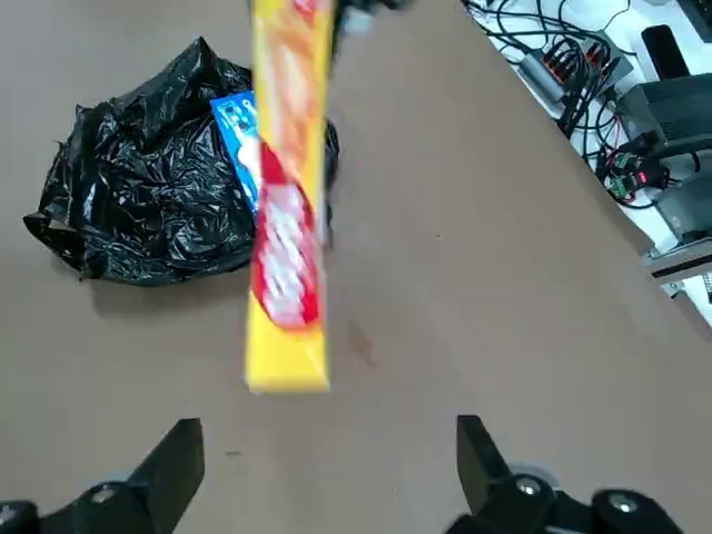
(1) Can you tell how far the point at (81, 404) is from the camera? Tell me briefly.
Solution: Maybe 504 mm.
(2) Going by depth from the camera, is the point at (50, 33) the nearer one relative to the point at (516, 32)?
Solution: yes
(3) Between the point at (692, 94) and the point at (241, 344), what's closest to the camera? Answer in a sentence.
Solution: The point at (241, 344) is in front.
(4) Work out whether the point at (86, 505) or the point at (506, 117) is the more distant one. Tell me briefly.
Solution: The point at (506, 117), by depth.
